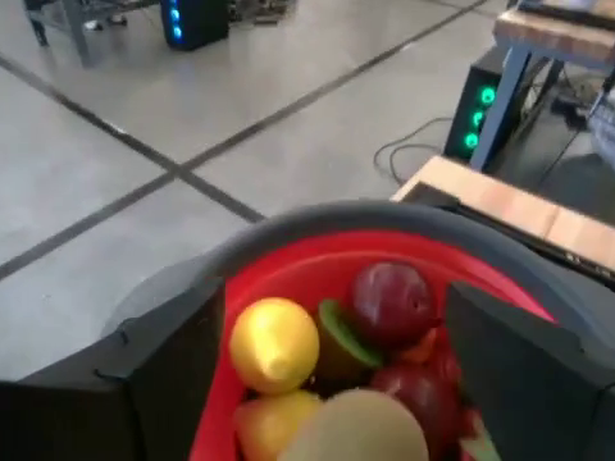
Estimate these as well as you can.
Can you tell how far the surface at column 77, row 53 is from the camera?
=> 2.74 metres
Range to the surface at column 3, row 241?
=> 1.57 metres
camera distance: the surface at column 518, row 336 less than the surface at column 22, row 314?
=> Yes
Work out how much farther the surface at column 368, row 24 lies from the camera than the surface at column 434, row 325 does.
=> 3.34 metres
Depth estimate for the surface at column 311, row 359, please.
=> 0.19 metres
How far apart, point to point, are the surface at column 518, row 336 and the surface at column 22, row 314?
=> 1.62 metres
So how far is the surface at column 368, row 24 from the surface at column 3, row 241?
=> 3.17 metres
For the log: distance between the surface at column 434, row 325 and the surface at column 77, row 53?
=> 3.24 metres
